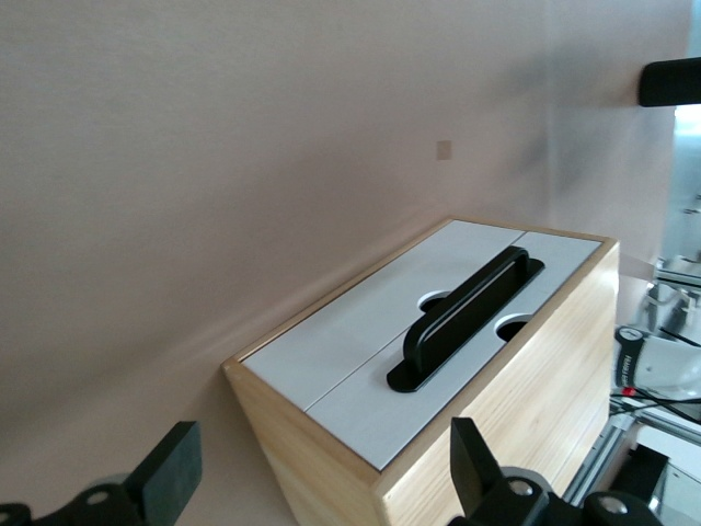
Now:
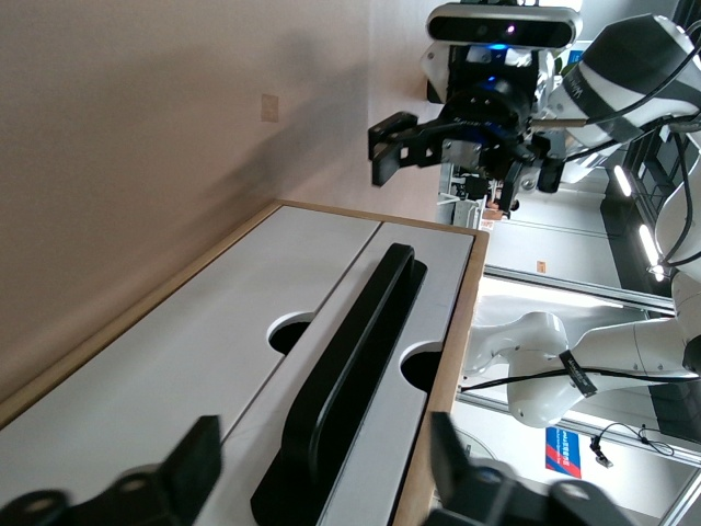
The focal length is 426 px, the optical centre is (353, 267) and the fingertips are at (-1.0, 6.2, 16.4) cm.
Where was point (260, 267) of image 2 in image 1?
[425, 262]
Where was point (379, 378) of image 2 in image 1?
[477, 330]
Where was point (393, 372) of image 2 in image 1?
[489, 328]
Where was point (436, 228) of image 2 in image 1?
[570, 236]
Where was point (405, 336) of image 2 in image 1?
[508, 309]
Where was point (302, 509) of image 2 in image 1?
[411, 381]
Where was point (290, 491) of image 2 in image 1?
[407, 373]
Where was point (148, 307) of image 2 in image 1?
[355, 282]
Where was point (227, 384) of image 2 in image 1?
[389, 325]
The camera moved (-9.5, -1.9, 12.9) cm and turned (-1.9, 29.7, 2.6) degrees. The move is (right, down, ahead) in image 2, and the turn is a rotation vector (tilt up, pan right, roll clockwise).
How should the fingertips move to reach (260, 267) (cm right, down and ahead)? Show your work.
Same point in image 1: (425, 262)
Lens distortion: small
Corrected for the turn = (425, 262) rotated by (1.9, -29.7, -2.6) degrees = (196, 249)
Disparity in x = 196 − 260 = -64 px
Pixels from centre = 196 − 353 = -157 px
Depth = (focal length × move right − pixels from centre × move ahead) / disparity = (426 × (-9.5) − (-157) × 12.9) / (-64) = (-4047 − (-2025.3)) / (-64) = -2021.7 / (-64) = 31.6 cm
Right of the camera = (x − centre x) × depth / focal length = (260 − 353) × 31.6 / 426 = -6.9 cm
Down from the camera = (y − centre y) × depth / focal length = (267 − 267) × 31.6 / 426 = 0.0 cm
From the fingertips = (right, down, depth) − fingertips = (-6.9, 0.0, 31.6) − (-1.0, 6.2, 16.4) = (-5.9, -6.2, 15.2) cm
Would the fingertips close on that exact spot? no
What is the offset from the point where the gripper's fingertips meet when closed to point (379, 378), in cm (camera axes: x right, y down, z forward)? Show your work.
Same point in image 1: (477, 330)
Lens distortion: small
Corrected for the turn = (477, 330) rotated by (1.9, -29.7, -2.6) degrees = (253, 314)
Disparity in x = 253 − 379 = -126 px
Pixels from centre = 253 − 353 = -100 px
Depth = (focal length × move right − pixels from centre × move ahead) / disparity = (426 × (-9.5) − (-100) × 12.9) / (-126) = (-4047 − (-1290)) / (-126) = -2757 / (-126) = 21.9 cm
Right of the camera = (x − centre x) × depth / focal length = (379 − 353) × 21.9 / 426 = 1.3 cm
Down from the camera = (y − centre y) × depth / focal length = (378 − 267) × 21.9 / 426 = 5.7 cm
From the fingertips = (right, down, depth) − fingertips = (1.3, 5.7, 21.9) − (-1.0, 6.2, 16.4) = (2.3, -0.5, 5.5) cm
Would the fingertips close on that exact spot? no
